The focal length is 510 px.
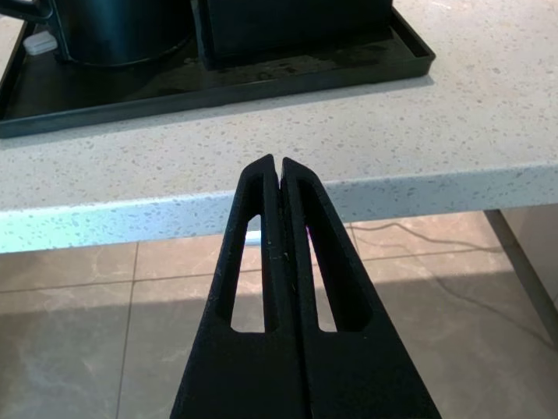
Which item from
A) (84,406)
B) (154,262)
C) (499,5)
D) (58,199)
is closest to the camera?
(58,199)

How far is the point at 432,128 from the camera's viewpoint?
0.37m

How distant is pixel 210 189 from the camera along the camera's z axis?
0.33 metres

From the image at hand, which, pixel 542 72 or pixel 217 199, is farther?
pixel 542 72

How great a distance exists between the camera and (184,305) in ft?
4.29

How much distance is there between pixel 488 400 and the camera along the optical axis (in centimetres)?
112.0

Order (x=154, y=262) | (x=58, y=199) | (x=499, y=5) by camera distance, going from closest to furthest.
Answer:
(x=58, y=199) < (x=499, y=5) < (x=154, y=262)

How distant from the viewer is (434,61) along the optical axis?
0.44 meters

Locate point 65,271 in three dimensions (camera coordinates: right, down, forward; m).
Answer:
(-0.602, 0.173, 1.379)

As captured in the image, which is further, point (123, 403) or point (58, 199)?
point (123, 403)

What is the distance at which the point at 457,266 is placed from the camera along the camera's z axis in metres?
1.33

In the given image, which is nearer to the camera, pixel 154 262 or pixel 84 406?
pixel 84 406

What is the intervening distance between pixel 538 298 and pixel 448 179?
108.5cm

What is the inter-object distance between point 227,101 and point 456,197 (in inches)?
7.30

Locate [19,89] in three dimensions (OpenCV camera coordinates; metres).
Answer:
(-0.229, -0.106, 0.423)

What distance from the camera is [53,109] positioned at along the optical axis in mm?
403

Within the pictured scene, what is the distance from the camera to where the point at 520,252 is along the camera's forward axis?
4.453 feet

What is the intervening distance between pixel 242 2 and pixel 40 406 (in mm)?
1075

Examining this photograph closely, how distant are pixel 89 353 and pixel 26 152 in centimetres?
97.1

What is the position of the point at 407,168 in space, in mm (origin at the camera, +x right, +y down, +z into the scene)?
(85, -28, 343)

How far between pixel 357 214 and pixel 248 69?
171mm

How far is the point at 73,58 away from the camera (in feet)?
1.46

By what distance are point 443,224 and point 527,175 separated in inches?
43.80
